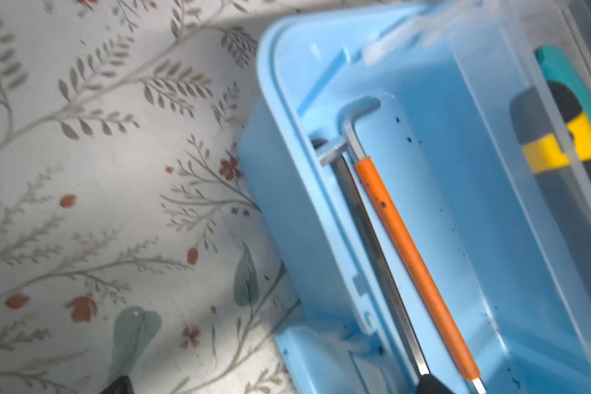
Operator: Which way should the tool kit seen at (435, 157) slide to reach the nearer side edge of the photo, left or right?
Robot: right
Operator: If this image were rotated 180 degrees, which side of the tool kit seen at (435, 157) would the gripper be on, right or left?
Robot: right
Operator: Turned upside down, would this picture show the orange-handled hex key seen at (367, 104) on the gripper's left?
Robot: yes
